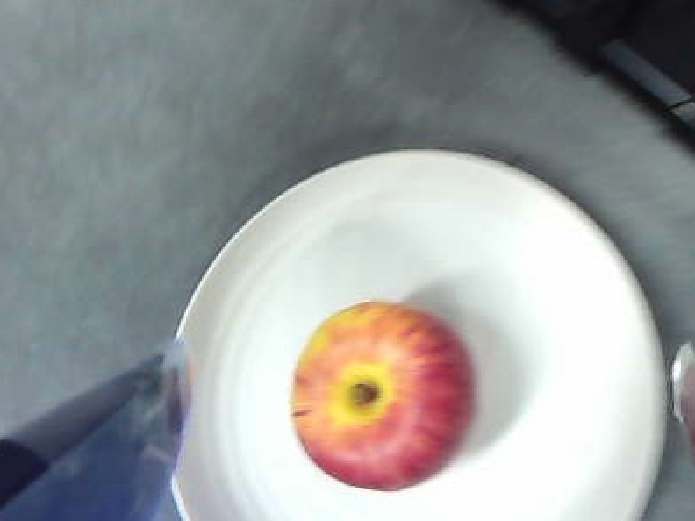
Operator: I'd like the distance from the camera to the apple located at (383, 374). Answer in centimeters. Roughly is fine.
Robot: Roughly 28 cm from the viewpoint.
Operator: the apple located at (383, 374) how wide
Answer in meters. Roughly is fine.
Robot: 0.06 m wide.
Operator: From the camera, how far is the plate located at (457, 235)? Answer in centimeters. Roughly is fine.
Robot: The depth is 35 cm.
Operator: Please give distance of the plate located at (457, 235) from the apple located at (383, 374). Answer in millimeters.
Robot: roughly 93 mm
